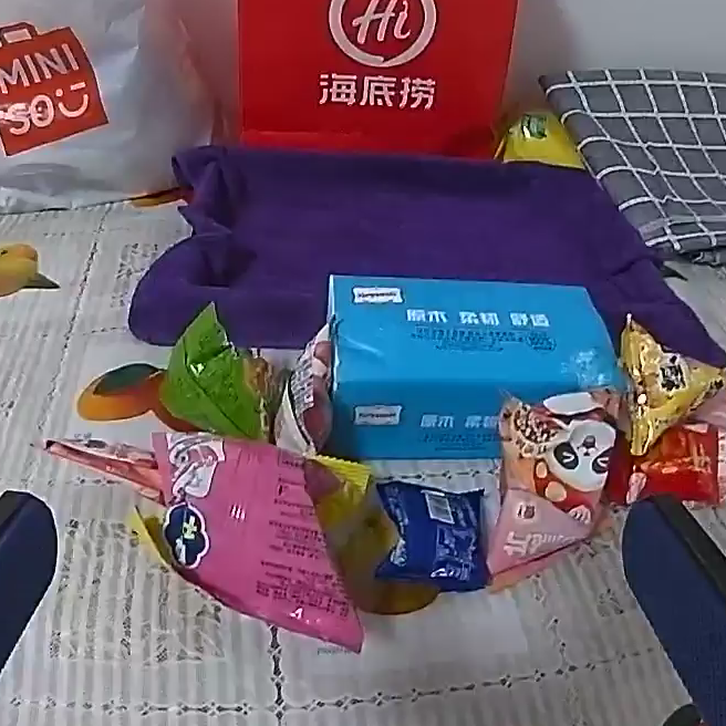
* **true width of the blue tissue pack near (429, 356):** 3.8 inches
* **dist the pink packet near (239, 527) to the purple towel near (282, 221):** 12.6 inches
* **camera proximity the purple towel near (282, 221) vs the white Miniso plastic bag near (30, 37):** The white Miniso plastic bag
